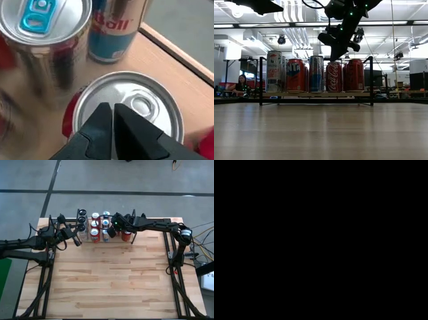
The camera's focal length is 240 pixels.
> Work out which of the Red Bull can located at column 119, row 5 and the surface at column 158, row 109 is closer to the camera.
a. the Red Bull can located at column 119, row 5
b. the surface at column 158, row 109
b. the surface at column 158, row 109
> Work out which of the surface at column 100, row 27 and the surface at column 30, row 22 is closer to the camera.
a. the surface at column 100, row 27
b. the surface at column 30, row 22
b. the surface at column 30, row 22
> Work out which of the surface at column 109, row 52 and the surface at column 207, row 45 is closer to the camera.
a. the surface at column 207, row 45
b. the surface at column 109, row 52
b. the surface at column 109, row 52
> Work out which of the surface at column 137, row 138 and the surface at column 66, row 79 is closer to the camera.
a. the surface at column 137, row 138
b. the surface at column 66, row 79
a. the surface at column 137, row 138
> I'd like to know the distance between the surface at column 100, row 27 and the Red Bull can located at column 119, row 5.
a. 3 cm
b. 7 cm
a. 3 cm
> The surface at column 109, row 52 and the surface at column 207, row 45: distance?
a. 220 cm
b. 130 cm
b. 130 cm
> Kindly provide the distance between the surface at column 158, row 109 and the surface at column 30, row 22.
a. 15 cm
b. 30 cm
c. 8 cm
c. 8 cm
